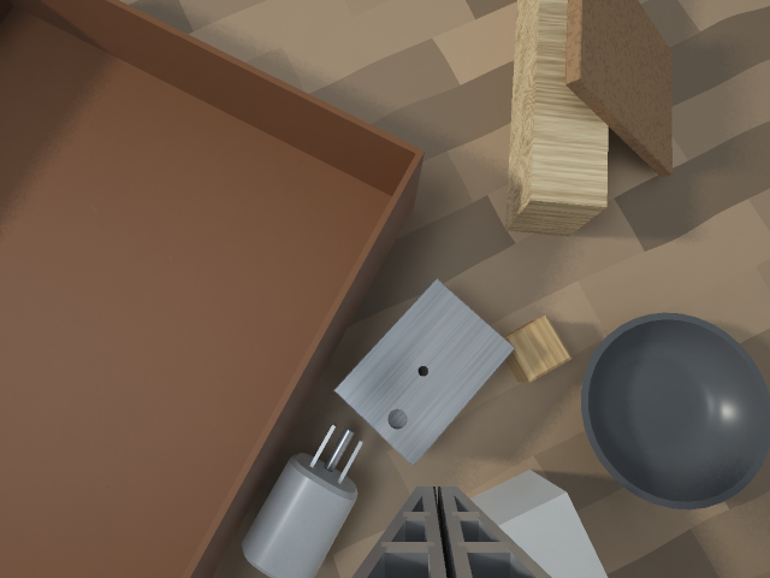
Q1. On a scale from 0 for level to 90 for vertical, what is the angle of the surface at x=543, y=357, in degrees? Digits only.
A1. 0

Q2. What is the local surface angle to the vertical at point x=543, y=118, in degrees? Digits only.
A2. 90

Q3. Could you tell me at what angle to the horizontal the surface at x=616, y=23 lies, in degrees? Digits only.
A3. 43

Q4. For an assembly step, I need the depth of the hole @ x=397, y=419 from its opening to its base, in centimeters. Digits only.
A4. 0.8

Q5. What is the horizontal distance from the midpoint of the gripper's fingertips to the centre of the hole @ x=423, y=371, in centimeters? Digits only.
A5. 3.6

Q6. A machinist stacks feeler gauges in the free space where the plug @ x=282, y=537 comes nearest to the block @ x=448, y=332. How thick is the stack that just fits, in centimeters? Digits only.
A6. 0.7

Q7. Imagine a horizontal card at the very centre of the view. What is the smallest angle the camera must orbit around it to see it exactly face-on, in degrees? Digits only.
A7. 10

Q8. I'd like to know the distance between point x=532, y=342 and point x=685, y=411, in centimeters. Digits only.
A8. 8.0

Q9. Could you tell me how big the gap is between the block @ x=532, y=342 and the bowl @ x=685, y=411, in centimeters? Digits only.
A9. 0.7

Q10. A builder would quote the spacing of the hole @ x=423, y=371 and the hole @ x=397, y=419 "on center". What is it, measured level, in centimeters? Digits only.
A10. 2.1

